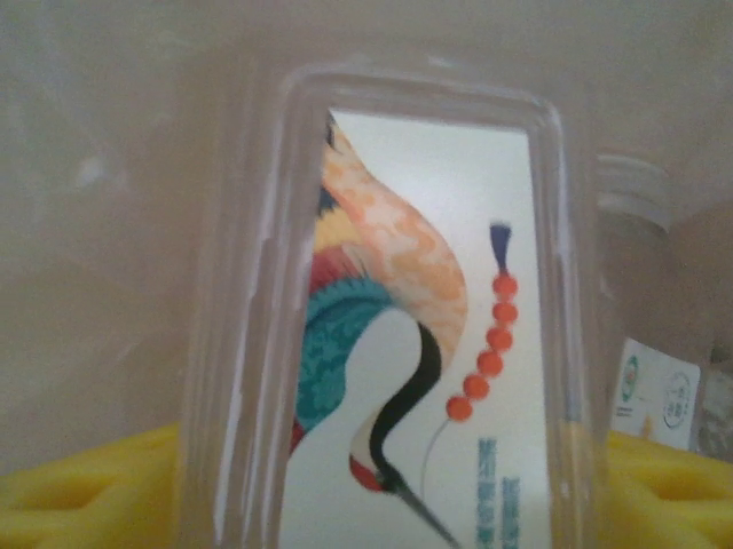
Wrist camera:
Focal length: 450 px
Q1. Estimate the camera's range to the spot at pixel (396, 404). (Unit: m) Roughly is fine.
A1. The depth is 0.07 meters.

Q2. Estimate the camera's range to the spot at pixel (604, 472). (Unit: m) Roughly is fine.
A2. The depth is 0.07 meters.

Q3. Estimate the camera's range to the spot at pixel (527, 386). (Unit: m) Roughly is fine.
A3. The depth is 0.07 meters.

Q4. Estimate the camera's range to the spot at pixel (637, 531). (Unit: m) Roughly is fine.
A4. The depth is 0.06 meters.

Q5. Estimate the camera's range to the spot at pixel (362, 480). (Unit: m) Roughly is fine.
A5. The depth is 0.07 meters.

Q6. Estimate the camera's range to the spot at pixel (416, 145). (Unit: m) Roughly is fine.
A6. The depth is 0.07 meters.

